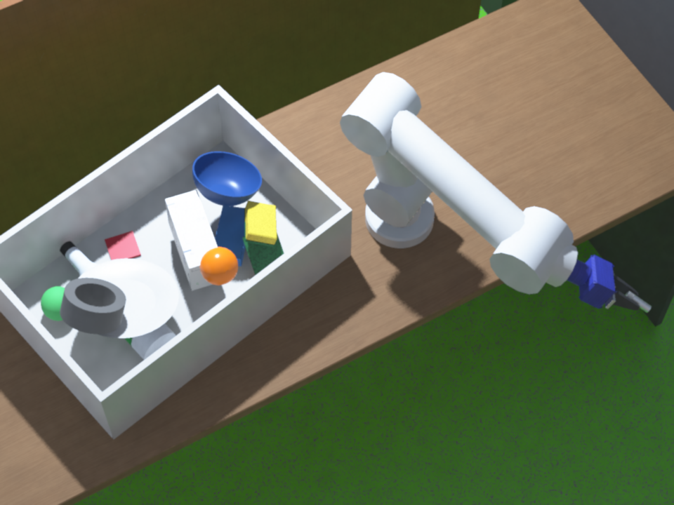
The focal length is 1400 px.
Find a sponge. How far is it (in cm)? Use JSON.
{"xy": [260, 223], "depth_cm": 271.1}
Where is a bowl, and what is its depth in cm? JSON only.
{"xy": [225, 178], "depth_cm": 280.6}
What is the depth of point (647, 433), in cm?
340.3
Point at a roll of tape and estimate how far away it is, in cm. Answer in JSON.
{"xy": [89, 314], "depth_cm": 254.1}
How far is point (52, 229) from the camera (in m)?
2.733
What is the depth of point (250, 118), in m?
2.790
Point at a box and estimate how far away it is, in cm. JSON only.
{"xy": [232, 231], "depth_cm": 281.7}
